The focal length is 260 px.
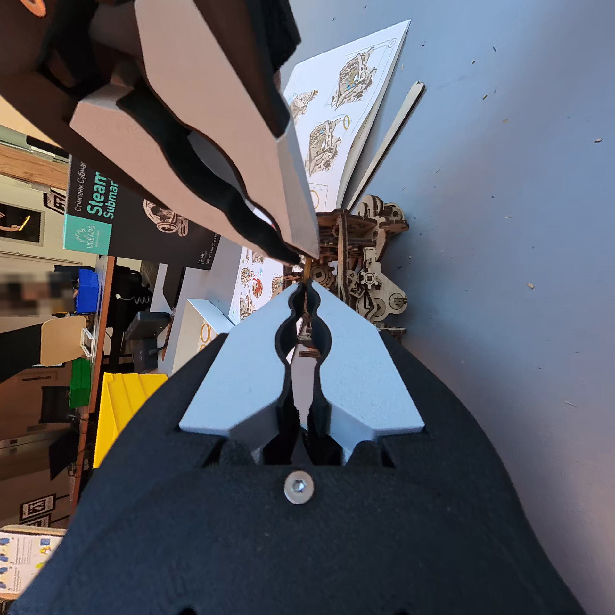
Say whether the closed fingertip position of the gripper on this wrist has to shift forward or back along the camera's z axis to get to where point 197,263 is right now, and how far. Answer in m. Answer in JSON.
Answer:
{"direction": "forward", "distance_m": 0.241}

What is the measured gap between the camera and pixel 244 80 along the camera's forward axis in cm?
7.2

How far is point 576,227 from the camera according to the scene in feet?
0.396

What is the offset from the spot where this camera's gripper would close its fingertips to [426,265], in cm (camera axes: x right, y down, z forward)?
(7.9, -1.3, 1.6)

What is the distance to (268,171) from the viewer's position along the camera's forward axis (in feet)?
0.302

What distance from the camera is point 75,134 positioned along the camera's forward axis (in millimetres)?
92

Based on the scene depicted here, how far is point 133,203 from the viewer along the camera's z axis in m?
0.305

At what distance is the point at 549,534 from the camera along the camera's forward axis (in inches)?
4.76

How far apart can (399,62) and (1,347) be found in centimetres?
216.8

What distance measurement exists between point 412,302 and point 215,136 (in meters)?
0.145

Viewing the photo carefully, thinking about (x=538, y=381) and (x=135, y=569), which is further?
(x=538, y=381)

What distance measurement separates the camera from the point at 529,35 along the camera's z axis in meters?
0.137

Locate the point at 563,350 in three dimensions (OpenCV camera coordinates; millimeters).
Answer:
(120, 20, 122)

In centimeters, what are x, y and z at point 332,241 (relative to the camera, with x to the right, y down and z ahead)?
(1.4, -3.8, 15.0)

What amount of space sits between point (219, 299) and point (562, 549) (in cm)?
38.3

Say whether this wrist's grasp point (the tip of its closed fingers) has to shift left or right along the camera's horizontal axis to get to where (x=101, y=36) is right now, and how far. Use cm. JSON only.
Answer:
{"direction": "left", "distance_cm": 6.3}

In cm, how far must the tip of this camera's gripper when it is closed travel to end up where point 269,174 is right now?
7.0

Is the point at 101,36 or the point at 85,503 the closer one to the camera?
the point at 85,503

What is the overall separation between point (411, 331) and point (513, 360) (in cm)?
5.5

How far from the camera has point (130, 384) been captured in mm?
464

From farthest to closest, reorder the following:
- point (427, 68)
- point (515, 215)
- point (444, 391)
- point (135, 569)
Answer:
point (427, 68)
point (515, 215)
point (444, 391)
point (135, 569)

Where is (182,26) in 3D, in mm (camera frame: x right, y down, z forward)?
(-31, -70, 64)

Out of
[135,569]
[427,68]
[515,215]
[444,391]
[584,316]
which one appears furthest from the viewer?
[427,68]

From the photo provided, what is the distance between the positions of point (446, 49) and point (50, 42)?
0.690 ft

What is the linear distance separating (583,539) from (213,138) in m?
0.221

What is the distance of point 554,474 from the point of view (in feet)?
0.397
